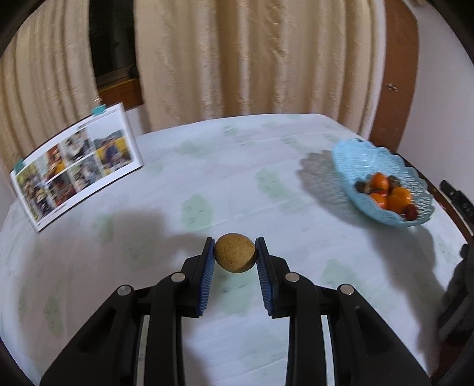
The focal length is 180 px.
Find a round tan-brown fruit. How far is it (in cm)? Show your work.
Pixel: (234, 251)
Edge pixels: (235, 233), (235, 273)
Apparent size = 273 - 233 = 40 px
Actual size: about 2.5 cm
Depth = focal length * actual size / apparent size = 180 * 2.5 / 40 = 11.2 cm
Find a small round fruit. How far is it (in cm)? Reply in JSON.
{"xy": [379, 181], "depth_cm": 23.9}
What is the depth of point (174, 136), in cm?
40.0
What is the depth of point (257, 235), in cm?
21.7
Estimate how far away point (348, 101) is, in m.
0.746
